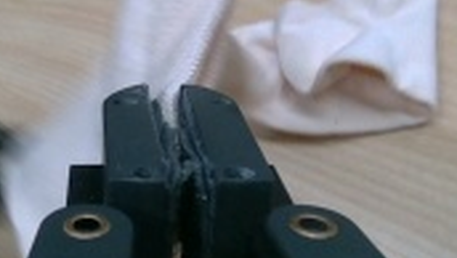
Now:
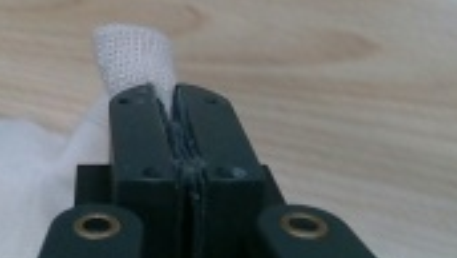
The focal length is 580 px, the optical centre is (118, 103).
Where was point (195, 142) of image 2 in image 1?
on the gripper
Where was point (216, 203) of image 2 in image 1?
on the gripper
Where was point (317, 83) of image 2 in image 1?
out of view
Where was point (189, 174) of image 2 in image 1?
on the gripper
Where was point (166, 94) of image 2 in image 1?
on the gripper
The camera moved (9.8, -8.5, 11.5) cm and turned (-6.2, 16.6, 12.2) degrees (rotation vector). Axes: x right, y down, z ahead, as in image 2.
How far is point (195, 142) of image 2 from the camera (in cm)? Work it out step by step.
In image 1: it moves with the camera, so can't triangulate
Depth ≈ 8.6 cm
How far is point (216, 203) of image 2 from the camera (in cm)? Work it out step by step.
In image 1: it moves with the camera, so can't triangulate
Depth ≈ 7.5 cm
